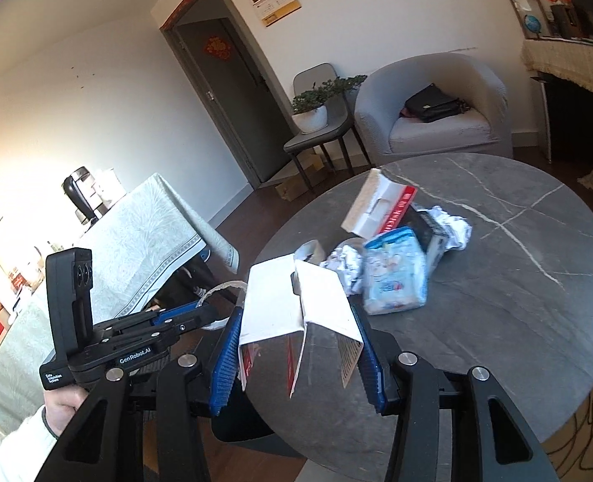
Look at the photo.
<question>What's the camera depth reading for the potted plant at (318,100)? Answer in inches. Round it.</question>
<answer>52</answer>
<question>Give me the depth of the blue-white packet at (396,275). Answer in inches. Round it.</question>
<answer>8</answer>
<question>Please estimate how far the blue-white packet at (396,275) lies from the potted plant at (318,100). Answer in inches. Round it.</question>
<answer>54</answer>
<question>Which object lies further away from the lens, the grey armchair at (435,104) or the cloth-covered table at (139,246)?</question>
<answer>grey armchair</answer>
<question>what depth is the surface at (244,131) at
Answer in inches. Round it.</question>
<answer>97</answer>
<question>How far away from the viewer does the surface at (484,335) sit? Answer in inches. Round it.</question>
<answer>6</answer>
